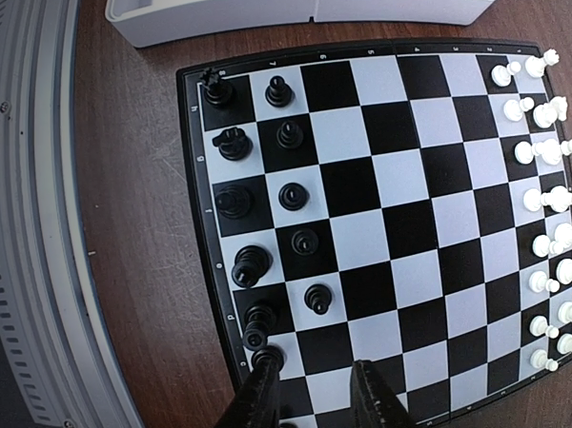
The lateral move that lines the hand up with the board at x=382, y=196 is 1.6 inches right.
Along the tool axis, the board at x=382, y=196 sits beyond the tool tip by 4.4 inches.
